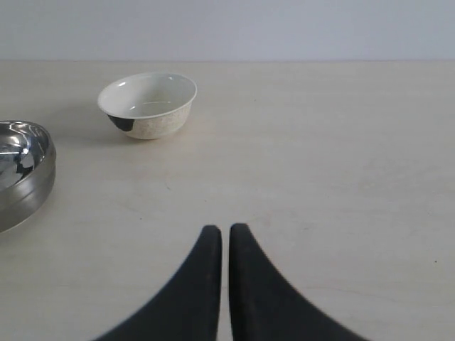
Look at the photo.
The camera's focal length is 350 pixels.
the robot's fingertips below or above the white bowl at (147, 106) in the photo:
below
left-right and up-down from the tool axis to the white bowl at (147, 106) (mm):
left 108; down 36
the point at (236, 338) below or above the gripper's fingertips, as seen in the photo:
below
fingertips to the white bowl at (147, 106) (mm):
412
